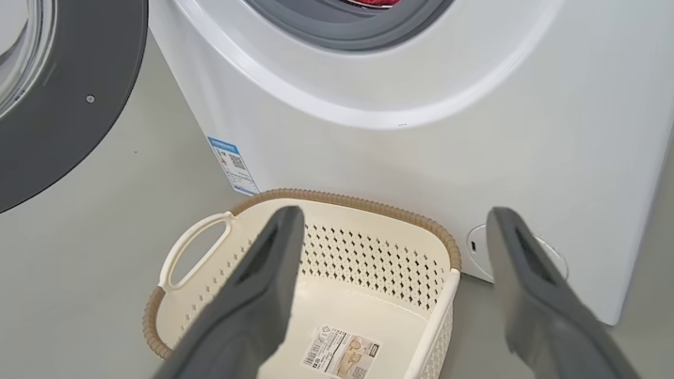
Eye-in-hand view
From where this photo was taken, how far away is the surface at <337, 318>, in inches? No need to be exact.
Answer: Around 22 in.
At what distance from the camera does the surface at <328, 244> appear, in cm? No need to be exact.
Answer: Estimated at 58 cm.
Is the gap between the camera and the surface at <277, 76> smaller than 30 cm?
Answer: no
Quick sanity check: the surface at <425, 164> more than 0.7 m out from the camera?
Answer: no
